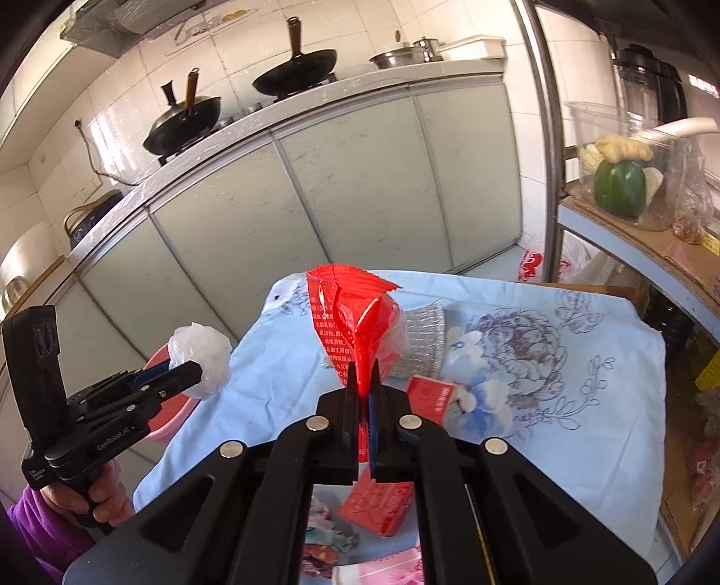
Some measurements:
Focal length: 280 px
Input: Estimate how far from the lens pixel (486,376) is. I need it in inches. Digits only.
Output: 9.2
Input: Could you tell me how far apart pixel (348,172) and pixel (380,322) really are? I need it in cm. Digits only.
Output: 68.0
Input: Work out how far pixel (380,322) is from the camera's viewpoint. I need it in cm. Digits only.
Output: 11.6
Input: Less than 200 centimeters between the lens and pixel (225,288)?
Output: yes
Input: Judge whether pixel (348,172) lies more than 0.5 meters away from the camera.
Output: yes
